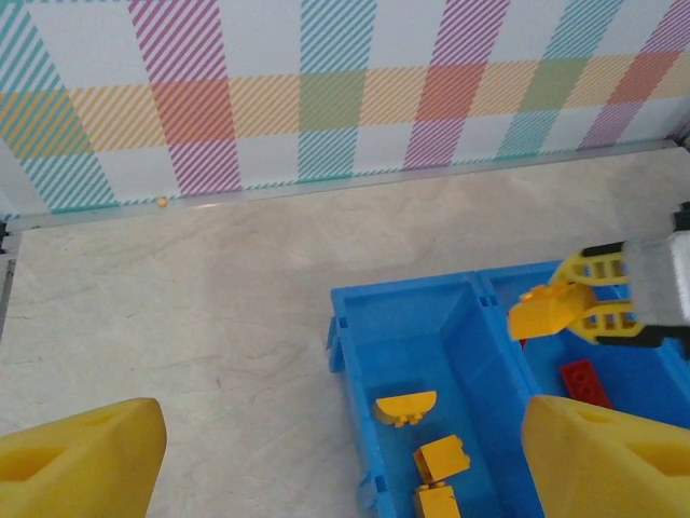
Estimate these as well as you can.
the bin at (x=356, y=313) distance from lens = 43.0cm.
farther one between point (x=633, y=399) and point (x=157, y=106) = Point (x=157, y=106).
point (x=96, y=71) z-depth = 45.4cm.
